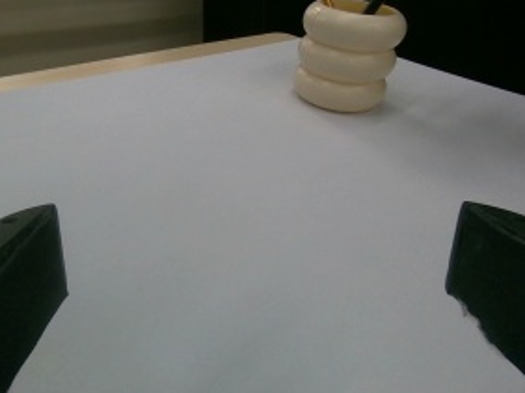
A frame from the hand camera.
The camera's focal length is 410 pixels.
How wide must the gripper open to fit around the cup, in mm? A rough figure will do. About 98 mm
